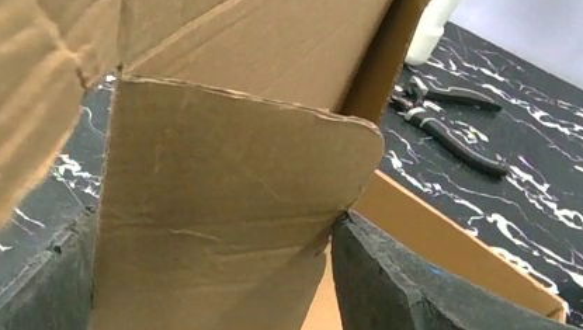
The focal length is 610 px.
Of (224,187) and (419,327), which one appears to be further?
(224,187)

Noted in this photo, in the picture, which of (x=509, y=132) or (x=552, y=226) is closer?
(x=552, y=226)

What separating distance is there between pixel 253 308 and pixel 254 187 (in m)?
0.039

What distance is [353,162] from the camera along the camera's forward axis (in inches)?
5.02

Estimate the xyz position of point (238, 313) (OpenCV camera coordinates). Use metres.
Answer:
(-0.013, 0.036, 0.148)

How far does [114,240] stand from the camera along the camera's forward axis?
0.398 ft

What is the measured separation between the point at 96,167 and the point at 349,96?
19.5 cm

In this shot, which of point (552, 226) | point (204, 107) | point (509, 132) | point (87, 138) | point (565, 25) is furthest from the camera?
point (565, 25)

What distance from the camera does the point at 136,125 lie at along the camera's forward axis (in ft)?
0.350

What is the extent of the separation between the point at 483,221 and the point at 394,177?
0.083 metres

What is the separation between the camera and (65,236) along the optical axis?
11.6 centimetres

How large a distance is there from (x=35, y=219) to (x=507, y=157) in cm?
44.7

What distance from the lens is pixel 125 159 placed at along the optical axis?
110mm

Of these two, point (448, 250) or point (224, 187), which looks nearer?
point (224, 187)

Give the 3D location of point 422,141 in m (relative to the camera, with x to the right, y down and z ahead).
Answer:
(0.120, -0.023, 0.584)

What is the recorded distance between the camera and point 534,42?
81.3 cm

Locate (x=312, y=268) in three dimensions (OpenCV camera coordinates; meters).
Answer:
(0.005, 0.025, 0.147)

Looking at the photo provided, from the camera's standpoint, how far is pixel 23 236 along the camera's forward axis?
35.7cm

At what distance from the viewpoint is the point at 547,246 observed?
54.0 cm

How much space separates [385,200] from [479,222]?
0.520ft

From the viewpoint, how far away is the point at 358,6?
23.9 centimetres

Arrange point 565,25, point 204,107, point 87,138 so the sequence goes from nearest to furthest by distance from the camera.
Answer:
point 204,107
point 87,138
point 565,25
